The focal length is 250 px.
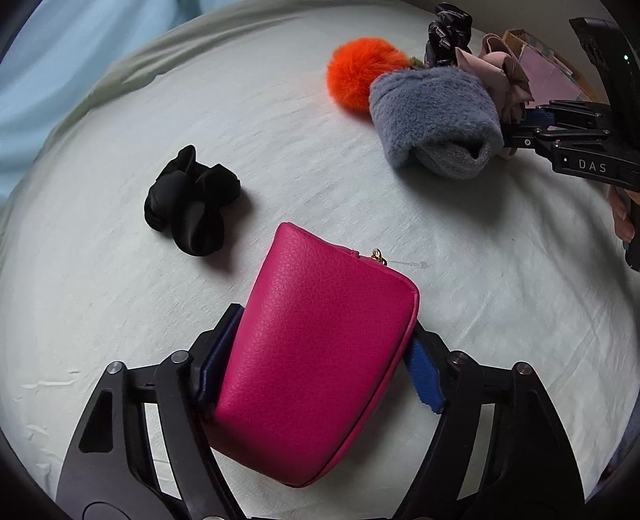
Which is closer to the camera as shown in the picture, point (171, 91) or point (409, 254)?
point (409, 254)

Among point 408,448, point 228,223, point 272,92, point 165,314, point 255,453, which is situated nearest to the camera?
point 255,453

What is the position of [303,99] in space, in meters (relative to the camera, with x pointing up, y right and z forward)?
(0.129, -0.016, 0.189)

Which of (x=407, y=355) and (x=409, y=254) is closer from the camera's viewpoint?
(x=407, y=355)

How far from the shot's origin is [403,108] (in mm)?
116

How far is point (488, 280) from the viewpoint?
126mm

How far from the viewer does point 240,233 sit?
0.447 feet

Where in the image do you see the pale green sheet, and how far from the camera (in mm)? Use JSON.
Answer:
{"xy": [120, 299], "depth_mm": 116}

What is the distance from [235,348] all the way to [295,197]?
95mm

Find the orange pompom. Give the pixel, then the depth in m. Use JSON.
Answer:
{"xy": [360, 76], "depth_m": 0.150}

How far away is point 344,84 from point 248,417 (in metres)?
0.209

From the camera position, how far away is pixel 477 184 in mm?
156

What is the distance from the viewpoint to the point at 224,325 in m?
0.091

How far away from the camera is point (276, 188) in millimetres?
149

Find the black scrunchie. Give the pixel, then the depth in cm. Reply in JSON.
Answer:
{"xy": [191, 199], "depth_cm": 11.3}

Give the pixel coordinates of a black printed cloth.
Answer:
(445, 36)

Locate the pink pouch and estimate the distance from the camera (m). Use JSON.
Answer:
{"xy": [316, 351], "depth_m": 0.077}

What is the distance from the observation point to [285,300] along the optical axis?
0.083 meters

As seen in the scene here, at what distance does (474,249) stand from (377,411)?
111 mm

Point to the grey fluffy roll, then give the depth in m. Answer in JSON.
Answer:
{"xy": [436, 120], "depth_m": 0.106}

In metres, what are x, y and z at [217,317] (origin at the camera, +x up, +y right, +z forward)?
(-0.037, -0.054, 0.116)

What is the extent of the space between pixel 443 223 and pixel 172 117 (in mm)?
255

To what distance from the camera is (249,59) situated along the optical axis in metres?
0.234
